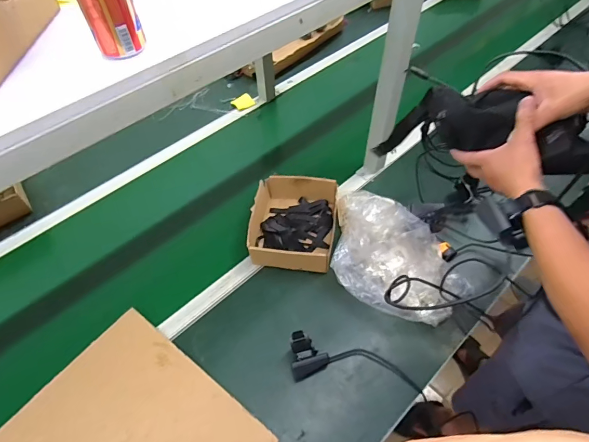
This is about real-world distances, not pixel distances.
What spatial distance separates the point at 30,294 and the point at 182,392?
73.0 cm

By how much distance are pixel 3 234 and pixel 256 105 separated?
0.778 m

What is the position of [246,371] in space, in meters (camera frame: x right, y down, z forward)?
(-0.089, 0.282, 0.712)

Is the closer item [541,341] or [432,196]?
[541,341]

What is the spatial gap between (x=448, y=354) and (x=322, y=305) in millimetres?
258

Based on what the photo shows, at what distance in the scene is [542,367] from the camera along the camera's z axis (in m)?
0.630

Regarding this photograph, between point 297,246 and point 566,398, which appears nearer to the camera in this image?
point 566,398

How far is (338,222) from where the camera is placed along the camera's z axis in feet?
3.026

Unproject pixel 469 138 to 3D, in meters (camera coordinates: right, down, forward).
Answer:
(0.280, -0.133, 0.606)

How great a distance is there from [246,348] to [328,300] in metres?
0.193

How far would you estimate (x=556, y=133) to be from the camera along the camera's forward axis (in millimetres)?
556

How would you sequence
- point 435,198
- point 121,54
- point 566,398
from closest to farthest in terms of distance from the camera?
point 121,54 → point 566,398 → point 435,198

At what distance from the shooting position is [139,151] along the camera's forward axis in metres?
1.156

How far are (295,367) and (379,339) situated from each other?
18.1 cm

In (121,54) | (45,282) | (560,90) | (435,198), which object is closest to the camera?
(121,54)

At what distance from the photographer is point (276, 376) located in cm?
70.9

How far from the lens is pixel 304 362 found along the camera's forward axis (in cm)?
70.1

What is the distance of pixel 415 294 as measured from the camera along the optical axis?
76.2 cm

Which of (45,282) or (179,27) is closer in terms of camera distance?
(179,27)

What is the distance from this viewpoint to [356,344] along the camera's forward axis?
755 millimetres

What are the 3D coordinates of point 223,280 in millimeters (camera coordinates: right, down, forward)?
(-157, 129, 830)

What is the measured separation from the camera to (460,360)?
4.797ft

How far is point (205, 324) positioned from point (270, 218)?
0.968 feet
